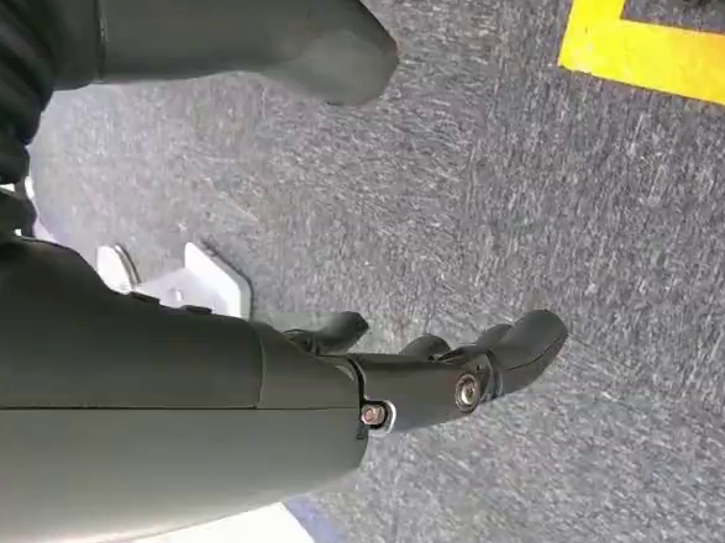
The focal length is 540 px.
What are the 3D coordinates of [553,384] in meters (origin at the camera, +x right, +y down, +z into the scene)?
(0.205, 0.121, 0.551)

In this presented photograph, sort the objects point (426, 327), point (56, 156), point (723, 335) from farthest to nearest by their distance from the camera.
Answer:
point (56, 156) > point (426, 327) > point (723, 335)

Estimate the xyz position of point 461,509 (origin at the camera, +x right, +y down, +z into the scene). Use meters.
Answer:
(0.131, 0.314, 0.689)

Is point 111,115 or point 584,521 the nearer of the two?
point 584,521

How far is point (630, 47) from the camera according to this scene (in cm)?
43.0

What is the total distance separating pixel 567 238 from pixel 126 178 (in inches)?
48.55

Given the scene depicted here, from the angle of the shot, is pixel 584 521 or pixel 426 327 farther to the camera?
pixel 426 327

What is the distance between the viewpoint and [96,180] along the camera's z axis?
1.615 m

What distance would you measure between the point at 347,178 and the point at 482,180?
0.236 m

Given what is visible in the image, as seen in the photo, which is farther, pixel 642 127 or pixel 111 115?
pixel 111 115

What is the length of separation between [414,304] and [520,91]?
11.79 inches

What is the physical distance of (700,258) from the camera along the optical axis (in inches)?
16.44

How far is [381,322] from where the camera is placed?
0.763 meters

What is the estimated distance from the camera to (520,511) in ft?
2.004

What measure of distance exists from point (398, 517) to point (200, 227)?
697 mm

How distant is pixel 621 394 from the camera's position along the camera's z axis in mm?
492

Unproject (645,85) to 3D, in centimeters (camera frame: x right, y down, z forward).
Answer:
(23.8, -15.7, 42.7)

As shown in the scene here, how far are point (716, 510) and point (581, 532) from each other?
0.155 metres

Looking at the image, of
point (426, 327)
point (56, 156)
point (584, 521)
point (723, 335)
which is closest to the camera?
point (723, 335)

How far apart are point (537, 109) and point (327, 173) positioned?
1.173 feet

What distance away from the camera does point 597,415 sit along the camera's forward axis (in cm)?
51.6

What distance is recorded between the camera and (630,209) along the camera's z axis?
0.458 m

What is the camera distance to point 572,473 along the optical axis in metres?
0.548
